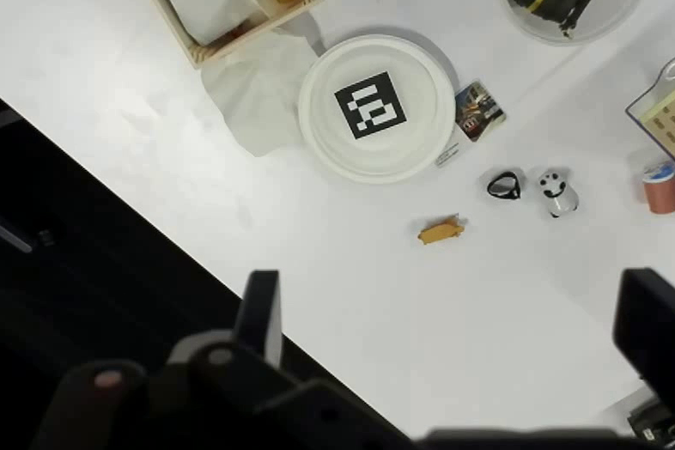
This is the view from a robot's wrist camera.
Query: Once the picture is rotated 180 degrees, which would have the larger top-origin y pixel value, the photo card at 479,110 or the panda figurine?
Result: the photo card
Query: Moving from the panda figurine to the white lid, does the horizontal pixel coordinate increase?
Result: no
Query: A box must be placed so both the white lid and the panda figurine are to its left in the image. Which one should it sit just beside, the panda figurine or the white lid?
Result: the panda figurine
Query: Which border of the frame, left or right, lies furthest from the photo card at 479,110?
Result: left
